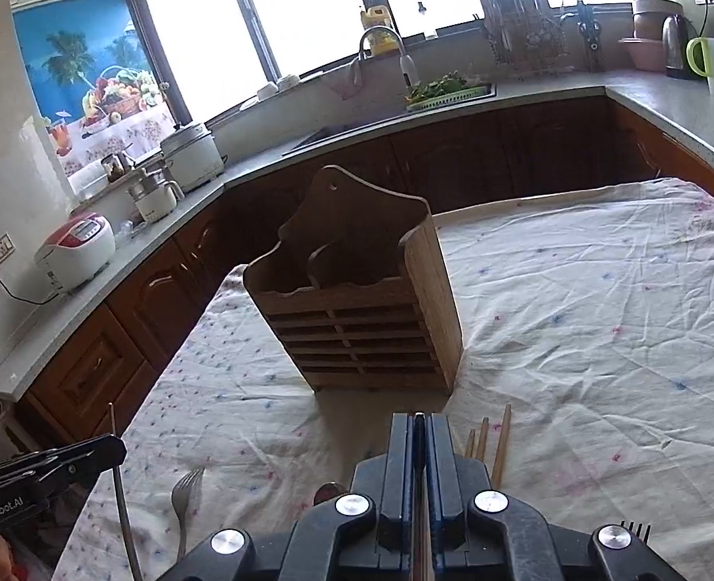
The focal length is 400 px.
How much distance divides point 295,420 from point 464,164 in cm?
110.1

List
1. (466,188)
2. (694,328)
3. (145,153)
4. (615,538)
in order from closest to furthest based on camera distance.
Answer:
1. (615,538)
2. (694,328)
3. (466,188)
4. (145,153)

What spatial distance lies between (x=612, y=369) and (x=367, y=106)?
1713 mm

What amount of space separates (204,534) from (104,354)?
3.087 ft

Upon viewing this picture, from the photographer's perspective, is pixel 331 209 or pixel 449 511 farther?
pixel 331 209

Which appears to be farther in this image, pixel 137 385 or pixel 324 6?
pixel 324 6

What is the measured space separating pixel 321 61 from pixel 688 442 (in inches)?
85.01

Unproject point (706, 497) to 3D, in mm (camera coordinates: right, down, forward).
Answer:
(206, 123, 149)

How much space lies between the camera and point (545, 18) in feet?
3.71

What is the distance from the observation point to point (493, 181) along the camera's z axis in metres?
1.24

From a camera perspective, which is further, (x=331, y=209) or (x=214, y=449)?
(x=214, y=449)

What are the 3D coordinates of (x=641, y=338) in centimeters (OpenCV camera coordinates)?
(23.3, 3.7, 27.1)

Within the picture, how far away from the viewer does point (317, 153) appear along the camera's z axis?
1.36m

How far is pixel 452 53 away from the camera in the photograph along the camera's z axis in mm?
1468

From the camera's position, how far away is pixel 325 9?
5.533 feet

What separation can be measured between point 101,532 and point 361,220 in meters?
0.42

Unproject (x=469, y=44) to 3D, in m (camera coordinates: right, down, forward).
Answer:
(0.431, -1.045, 1.421)

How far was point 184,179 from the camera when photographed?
1.77 metres

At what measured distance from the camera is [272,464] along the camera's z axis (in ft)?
1.06

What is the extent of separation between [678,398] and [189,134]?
2.01m

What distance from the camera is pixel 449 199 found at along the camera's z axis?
1.33 m

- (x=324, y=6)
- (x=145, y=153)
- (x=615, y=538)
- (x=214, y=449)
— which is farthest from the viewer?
(x=145, y=153)

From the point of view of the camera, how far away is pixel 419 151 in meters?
1.26
